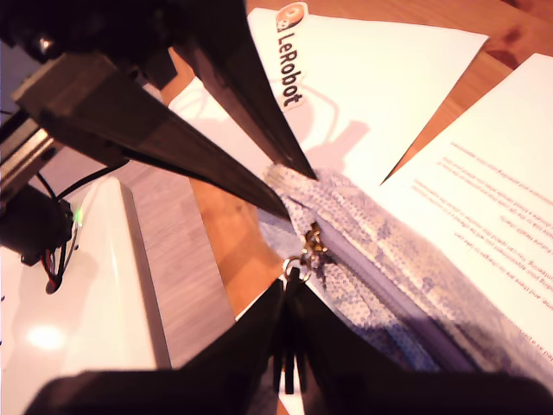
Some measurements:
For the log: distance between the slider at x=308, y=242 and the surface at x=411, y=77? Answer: Looks like 25.6 cm.
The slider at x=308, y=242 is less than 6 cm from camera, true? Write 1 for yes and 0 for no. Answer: 0
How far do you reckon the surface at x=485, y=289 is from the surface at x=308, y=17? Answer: About 35.7 cm, straight-line.
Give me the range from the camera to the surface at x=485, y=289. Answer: That's 22.6 cm.
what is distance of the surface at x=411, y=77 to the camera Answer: It's 33.4 cm away.
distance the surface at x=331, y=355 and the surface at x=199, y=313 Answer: Best guess: 115.8 cm.
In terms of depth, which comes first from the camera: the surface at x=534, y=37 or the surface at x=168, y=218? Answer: The surface at x=534, y=37 is nearer the lens.
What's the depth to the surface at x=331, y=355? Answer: About 8.3 cm.
